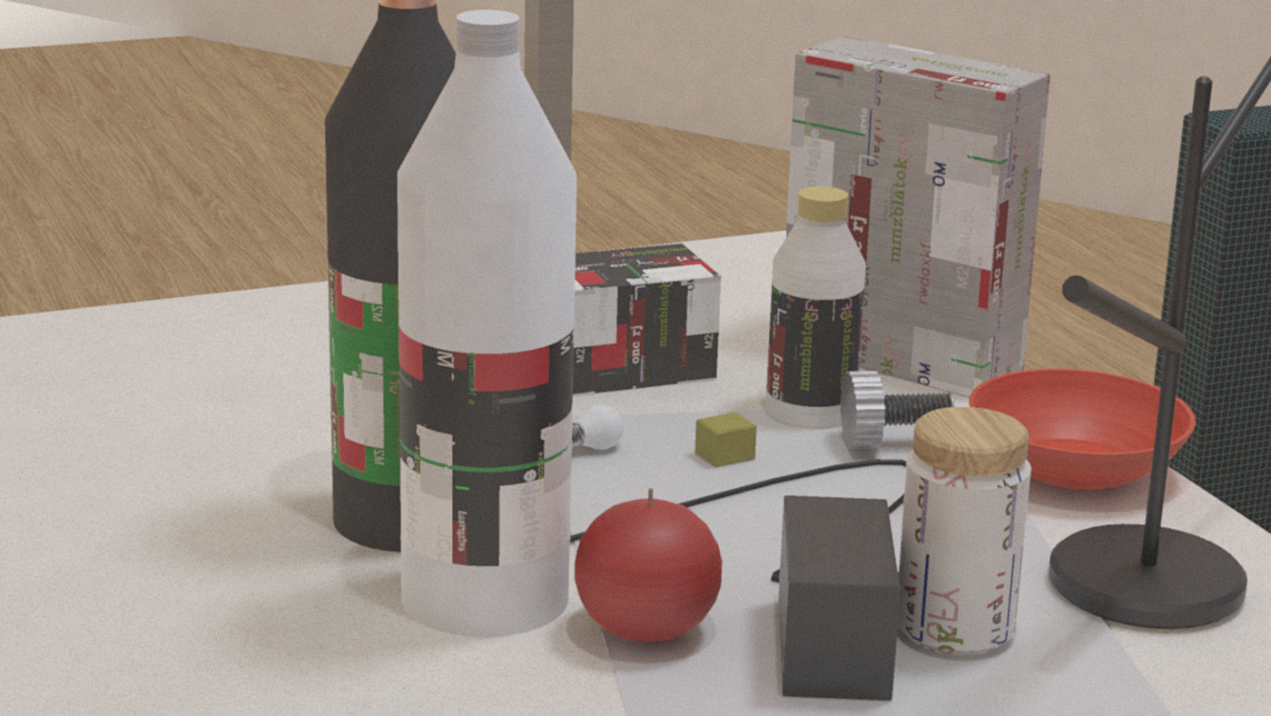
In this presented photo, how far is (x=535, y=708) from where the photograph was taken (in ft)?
3.825

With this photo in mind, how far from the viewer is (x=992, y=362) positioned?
1.552 meters

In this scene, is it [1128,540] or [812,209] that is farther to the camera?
[812,209]

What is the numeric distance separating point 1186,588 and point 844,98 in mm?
424

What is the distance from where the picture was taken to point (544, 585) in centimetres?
123.7

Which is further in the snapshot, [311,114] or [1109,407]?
[311,114]

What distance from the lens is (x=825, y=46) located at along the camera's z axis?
157.2 centimetres

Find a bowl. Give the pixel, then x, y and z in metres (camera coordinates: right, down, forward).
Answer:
(1083, 423), at (0.275, 0.040, 1.484)

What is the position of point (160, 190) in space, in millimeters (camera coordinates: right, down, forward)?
(-914, -322, 4646)

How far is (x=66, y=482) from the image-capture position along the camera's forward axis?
1.394 meters

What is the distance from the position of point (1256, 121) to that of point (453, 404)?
174.1 centimetres

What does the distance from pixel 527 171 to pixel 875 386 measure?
1.193 feet

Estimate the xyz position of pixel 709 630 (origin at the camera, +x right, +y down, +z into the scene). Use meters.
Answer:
(0.038, 0.140, 1.243)

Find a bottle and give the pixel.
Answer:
(814, 313)

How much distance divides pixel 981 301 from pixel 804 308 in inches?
5.16

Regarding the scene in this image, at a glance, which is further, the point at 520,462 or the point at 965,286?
the point at 965,286

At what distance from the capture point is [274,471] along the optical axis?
1.417 m

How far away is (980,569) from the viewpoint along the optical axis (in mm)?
1201

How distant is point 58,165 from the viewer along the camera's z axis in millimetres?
4777
